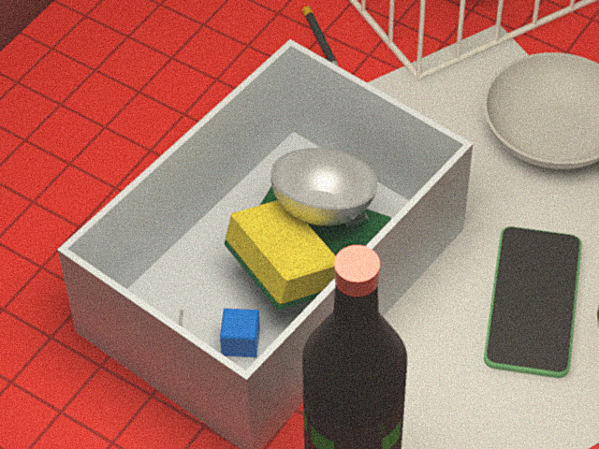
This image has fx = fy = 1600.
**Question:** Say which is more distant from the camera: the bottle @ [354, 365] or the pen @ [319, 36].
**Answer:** The pen

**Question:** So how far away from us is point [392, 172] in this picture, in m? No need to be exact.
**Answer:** Approx. 1.5 m

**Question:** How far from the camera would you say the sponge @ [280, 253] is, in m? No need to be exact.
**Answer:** Approx. 1.3 m

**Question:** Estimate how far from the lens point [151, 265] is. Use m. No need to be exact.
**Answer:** Approx. 1.4 m

